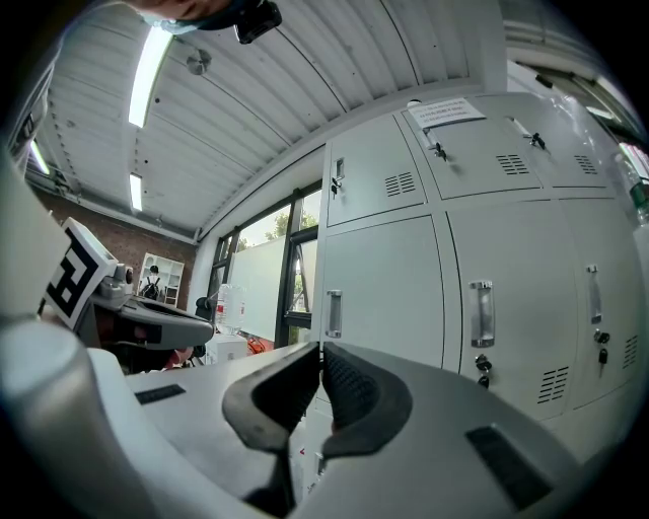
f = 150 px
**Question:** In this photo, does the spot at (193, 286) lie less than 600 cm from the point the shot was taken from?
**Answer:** Yes

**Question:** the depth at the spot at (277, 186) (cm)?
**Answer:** Looks like 176.2 cm.

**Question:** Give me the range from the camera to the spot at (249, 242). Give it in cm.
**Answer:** The camera is 239.4 cm from the spot at (249, 242).

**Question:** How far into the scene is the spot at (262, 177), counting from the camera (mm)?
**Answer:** I'd estimate 1718 mm.

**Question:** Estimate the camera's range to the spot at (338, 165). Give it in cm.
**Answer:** Maybe 46.4 cm.

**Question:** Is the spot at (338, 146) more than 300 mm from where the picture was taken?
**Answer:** Yes

